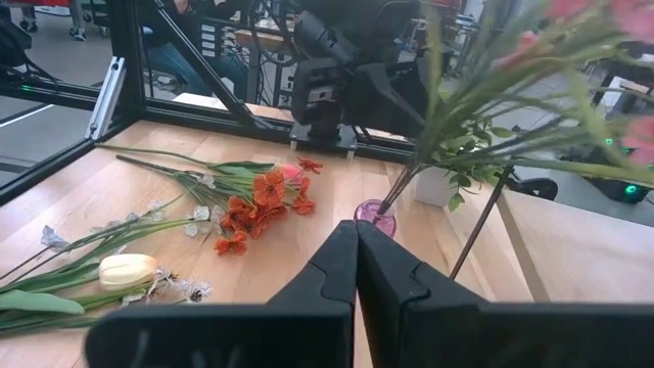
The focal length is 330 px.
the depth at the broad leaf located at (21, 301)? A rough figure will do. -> ~25 cm
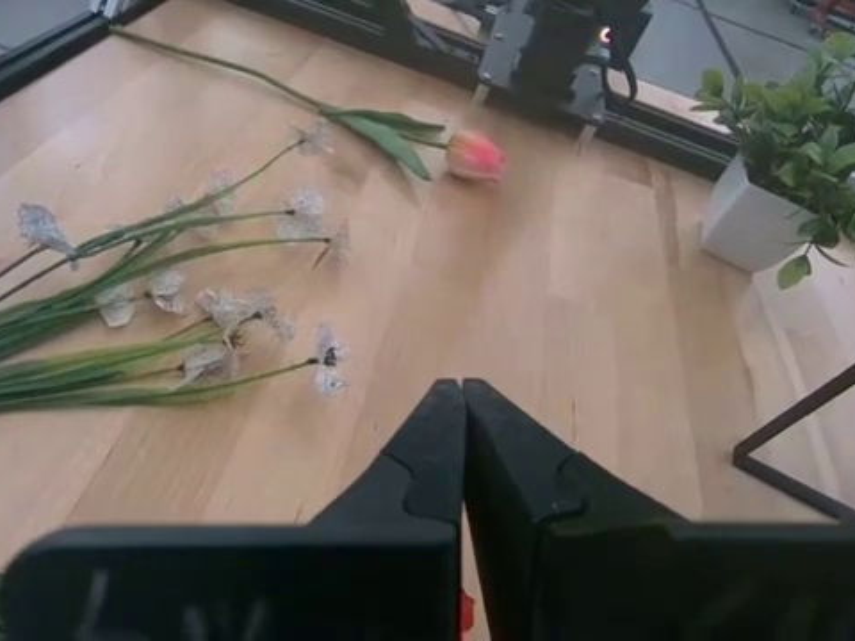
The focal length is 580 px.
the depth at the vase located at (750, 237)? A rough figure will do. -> ~44 cm
